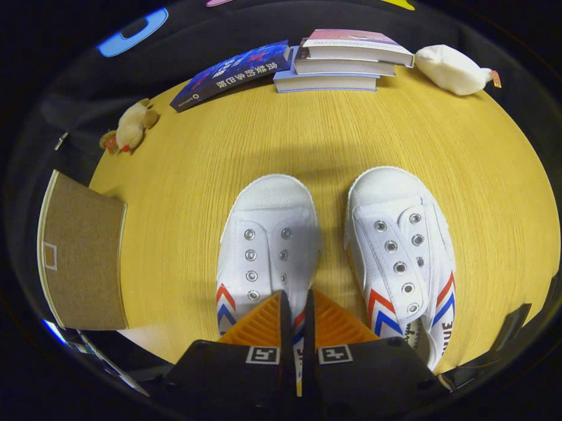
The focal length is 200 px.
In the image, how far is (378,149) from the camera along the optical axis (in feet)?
0.66

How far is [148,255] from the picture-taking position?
24.0 cm

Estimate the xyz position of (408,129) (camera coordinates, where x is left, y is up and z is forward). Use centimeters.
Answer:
(-16.2, 12.4, 19.9)

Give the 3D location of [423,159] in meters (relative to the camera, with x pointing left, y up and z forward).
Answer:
(-0.162, 0.071, 0.180)

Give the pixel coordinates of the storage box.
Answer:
[82,251]

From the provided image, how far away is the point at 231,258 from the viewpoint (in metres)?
0.15

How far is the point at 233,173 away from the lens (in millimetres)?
244

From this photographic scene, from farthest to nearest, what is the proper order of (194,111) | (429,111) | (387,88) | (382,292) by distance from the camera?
(194,111) → (387,88) → (429,111) → (382,292)

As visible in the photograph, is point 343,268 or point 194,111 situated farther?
point 194,111

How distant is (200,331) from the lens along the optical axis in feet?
0.60

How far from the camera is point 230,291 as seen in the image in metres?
0.14

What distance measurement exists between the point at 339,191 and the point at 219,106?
0.999ft

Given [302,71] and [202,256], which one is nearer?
[202,256]

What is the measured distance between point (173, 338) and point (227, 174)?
0.889 ft

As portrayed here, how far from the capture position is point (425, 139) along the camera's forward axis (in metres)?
0.19

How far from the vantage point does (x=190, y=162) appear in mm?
279

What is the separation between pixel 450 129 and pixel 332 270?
275mm

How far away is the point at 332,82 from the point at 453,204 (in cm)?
26.8
